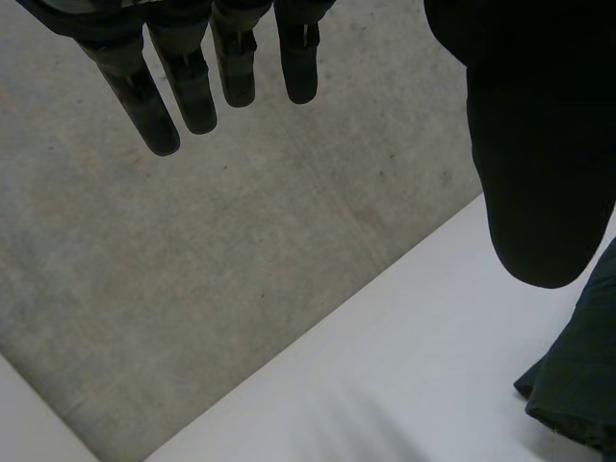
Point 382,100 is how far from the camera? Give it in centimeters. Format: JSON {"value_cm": 70.2}
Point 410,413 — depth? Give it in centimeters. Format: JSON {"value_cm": 43.0}
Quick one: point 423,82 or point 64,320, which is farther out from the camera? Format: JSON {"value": "point 423,82"}
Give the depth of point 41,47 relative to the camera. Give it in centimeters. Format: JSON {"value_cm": 55.9}
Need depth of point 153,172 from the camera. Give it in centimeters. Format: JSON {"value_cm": 60.6}
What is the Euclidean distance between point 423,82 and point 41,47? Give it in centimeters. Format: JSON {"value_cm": 63.9}
